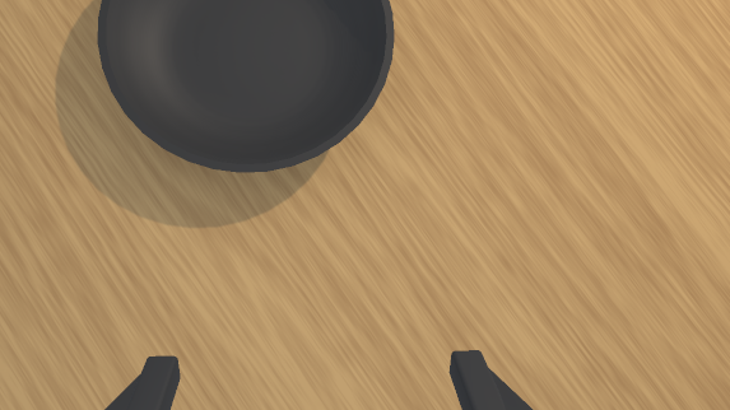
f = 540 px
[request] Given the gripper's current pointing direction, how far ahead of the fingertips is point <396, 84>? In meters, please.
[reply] 0.114
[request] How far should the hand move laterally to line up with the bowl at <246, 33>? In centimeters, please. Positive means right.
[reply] -2.6
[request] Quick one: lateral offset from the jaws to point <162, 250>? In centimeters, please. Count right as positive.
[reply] -5.7
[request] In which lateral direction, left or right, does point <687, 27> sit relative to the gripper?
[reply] right
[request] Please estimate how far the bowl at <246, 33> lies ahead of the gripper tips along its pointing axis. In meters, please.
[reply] 0.118
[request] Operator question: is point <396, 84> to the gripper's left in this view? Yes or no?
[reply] no
